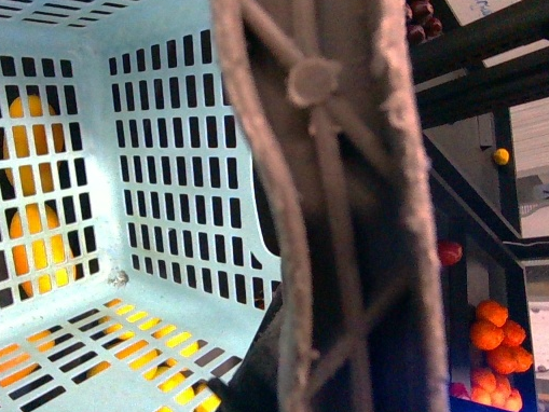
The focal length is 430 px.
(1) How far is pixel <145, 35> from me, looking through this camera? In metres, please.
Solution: Roughly 0.290 m.
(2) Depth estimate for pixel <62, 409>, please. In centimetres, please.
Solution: Roughly 24.3 cm.
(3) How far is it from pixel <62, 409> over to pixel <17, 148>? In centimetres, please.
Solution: Roughly 17.3 cm.
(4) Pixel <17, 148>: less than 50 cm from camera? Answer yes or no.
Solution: Yes.
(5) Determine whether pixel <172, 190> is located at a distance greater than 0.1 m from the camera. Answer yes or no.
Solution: Yes.
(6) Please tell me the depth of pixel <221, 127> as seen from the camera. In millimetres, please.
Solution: Roughly 287 mm.
